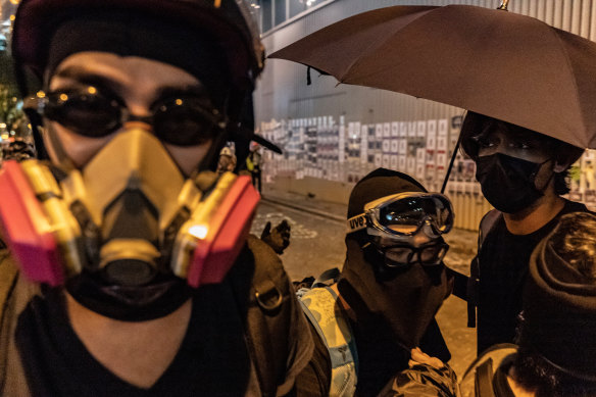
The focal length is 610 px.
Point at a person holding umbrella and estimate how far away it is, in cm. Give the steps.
Pixel: (513, 215)
Opposite edges: (493, 344), (524, 128)
Size in the image = sqrt((524 - 493)^2 + (344 - 128)^2) = 218 px
Actual size ≈ 48.9 cm
Depth = focal length * actual size / size in the image = 610 * 48.9 / 218 = 136.8 cm
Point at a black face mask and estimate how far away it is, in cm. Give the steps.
Pixel: (392, 294)
Opposite edges: (343, 268), (434, 315)
Size in the image = sqrt((434 - 343)^2 + (315 - 268)^2) = 102 px
Actual size ≈ 22.0 cm
Depth = focal length * actual size / size in the image = 610 * 22.0 / 102 = 131.6 cm
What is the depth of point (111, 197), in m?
0.76
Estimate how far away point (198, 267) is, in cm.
77.0
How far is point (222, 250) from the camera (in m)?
0.78
